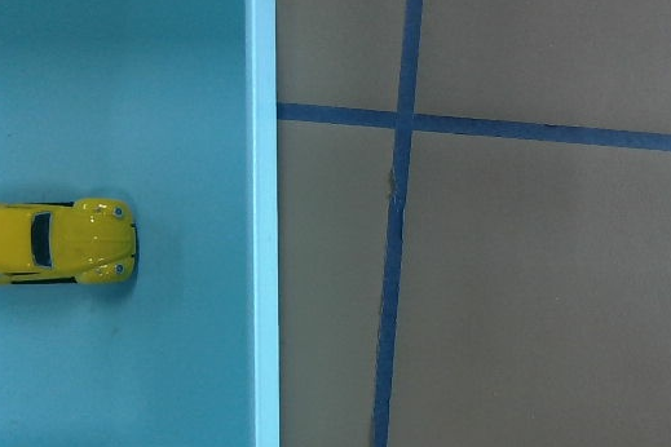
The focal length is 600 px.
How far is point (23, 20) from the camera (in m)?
0.35
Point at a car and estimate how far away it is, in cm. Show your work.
Position in the image: (83, 242)
Endpoints: (62, 203), (62, 282)
Span in the image = 282 - 203 = 79 px
True span ≈ 4.4 cm
Depth = focal length × true span / span in the image = 600 × 4.4 / 79 = 33.4 cm
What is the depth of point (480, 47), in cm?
36.5
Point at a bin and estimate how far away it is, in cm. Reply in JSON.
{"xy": [132, 390], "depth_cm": 35.6}
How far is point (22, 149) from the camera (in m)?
0.35
